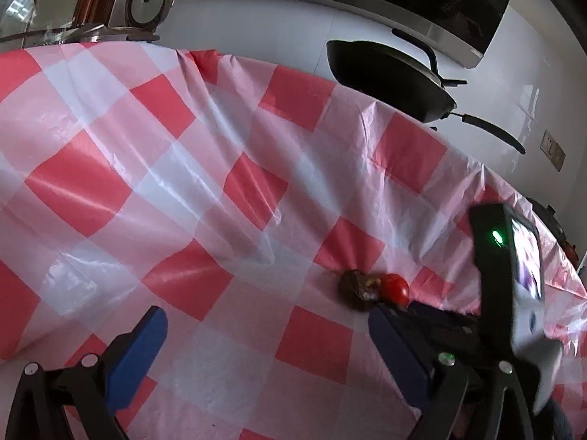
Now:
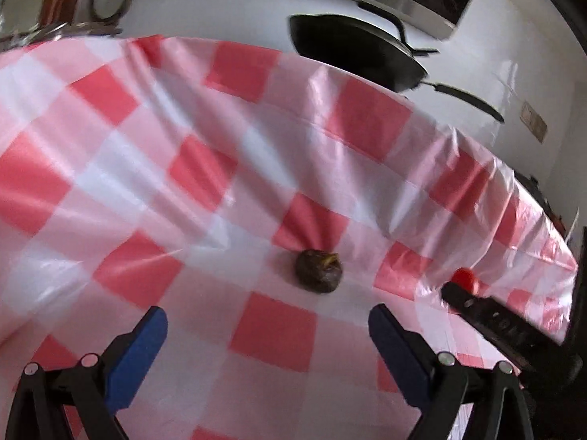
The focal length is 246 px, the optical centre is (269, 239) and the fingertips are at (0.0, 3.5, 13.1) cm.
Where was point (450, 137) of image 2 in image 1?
[478, 173]
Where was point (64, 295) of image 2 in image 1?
[110, 298]
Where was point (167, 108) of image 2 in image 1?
[222, 124]
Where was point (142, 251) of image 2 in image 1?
[196, 261]
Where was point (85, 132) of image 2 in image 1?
[146, 139]
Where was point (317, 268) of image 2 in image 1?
[360, 288]
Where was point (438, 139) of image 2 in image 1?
[468, 174]
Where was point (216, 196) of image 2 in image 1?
[265, 214]
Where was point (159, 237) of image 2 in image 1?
[212, 249]
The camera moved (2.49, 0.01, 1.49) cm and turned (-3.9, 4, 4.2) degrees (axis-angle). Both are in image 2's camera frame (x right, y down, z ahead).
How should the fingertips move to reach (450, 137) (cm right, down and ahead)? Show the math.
In image 1: (478, 173)
Lens distortion: too large to triangulate
Depth by eye ≈ 15.1 cm
Right of the camera ≈ 15.1 cm
Down from the camera ≈ -8.6 cm
From the fingertips = (right, down, depth) − fingertips = (15.1, -8.6, 15.1) − (0.0, 3.5, 13.1) = (15.1, -12.1, 2.0) cm
Is that point where the fingertips would close? no
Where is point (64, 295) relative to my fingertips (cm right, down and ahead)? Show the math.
In image 1: (110, 298)
Lens distortion: too large to triangulate
Depth by eye ≈ 12.4 cm
Right of the camera ≈ -14.4 cm
Down from the camera ≈ 3.9 cm
From the fingertips = (right, down, depth) − fingertips = (-14.4, 3.9, 12.4) − (0.0, 3.5, 13.1) = (-14.4, 0.4, -0.7) cm
Is that point where the fingertips would close? no
